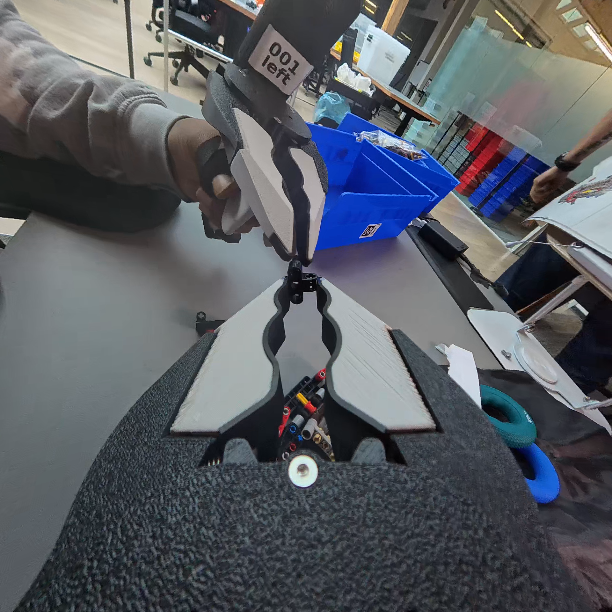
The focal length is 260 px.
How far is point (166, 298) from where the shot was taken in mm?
241

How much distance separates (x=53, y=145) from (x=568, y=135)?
4859mm

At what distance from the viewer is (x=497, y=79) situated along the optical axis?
12.784ft

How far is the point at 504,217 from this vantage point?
4.367 meters

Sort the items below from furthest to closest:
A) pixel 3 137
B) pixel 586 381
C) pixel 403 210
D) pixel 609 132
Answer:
pixel 586 381, pixel 609 132, pixel 403 210, pixel 3 137

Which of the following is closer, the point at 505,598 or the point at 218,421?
the point at 505,598

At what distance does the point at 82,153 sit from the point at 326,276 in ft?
0.939

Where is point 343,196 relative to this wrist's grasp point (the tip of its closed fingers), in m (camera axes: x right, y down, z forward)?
(0.044, -0.114, 0.150)

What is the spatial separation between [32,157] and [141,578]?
0.379 metres

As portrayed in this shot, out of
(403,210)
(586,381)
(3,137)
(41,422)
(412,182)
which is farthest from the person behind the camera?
(586,381)

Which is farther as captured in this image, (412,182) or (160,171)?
(412,182)

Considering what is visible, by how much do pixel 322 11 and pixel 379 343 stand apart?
206 millimetres

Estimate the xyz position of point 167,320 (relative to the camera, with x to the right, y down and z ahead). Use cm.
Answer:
(-12.3, 1.3, 22.8)

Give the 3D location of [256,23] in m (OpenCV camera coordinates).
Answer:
(-0.033, -0.189, 0.171)

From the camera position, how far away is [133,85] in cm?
23.0

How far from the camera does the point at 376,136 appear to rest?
0.659 m

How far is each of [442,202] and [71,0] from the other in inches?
196.62

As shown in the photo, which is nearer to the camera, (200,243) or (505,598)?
(505,598)

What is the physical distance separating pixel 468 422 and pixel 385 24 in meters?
6.280

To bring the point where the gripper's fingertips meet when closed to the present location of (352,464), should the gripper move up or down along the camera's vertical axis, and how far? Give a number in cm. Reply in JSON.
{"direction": "down", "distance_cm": 4.7}

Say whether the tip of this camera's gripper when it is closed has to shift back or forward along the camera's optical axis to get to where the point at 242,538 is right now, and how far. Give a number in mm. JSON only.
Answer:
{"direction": "back", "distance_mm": 110}

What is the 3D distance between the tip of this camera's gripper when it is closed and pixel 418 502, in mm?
119

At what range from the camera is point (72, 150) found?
24.2 centimetres

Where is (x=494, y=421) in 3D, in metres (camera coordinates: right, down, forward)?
(0.193, 0.118, 0.263)

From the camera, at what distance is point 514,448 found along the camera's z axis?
0.833 ft

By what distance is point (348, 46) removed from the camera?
2.628m

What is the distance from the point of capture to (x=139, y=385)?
188 mm
